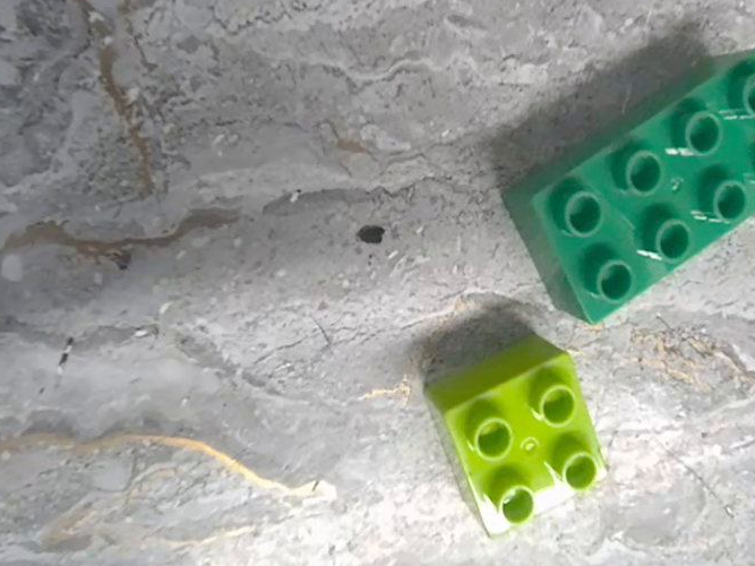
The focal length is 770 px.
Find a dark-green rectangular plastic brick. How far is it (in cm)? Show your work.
Position in the image: (649, 193)
Opposite edges: (624, 122), (704, 249)
Apparent size = √((704 - 624)² + (249 - 122)²) = 150 px
Real size ≈ 3.2 cm
Distance from the camera = focal length × real size / apparent size = 770 × 3.2 / 150 = 16.4 cm
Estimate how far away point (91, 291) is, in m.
0.157
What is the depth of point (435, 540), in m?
0.186
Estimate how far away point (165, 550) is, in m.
0.170
